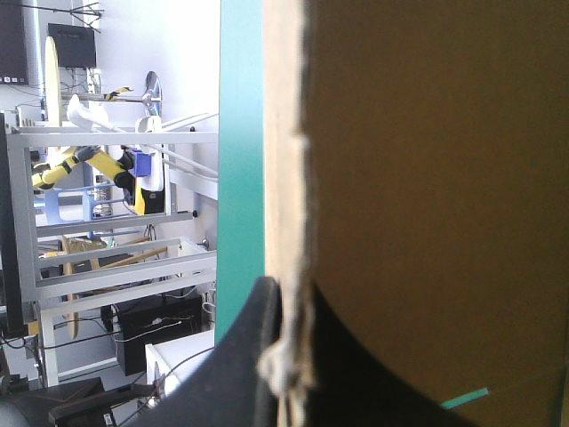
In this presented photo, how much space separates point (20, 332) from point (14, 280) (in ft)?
0.585

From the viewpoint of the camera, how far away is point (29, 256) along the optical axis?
1538 millimetres

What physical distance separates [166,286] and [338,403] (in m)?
2.397

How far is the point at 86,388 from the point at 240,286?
1486 mm

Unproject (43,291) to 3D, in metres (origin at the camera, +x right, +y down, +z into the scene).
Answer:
(-0.890, 0.374, 1.663)

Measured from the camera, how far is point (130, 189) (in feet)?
10.284

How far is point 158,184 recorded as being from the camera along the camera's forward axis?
9.366ft

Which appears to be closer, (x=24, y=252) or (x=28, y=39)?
(x=24, y=252)

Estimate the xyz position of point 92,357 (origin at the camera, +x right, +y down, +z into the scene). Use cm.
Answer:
(-106.0, 93.1, 249.3)

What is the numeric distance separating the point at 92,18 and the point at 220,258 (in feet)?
14.781

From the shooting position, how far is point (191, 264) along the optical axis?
7.439 feet

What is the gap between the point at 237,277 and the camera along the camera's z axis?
24.16 inches

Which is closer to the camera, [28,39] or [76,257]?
[76,257]

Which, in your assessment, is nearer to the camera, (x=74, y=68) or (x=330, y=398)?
(x=330, y=398)

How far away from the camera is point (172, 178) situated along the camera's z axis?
118.18 inches

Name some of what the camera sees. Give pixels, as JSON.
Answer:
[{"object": "box", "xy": [427, 178]}]

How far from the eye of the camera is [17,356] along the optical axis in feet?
6.187

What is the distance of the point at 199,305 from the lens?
2758 millimetres
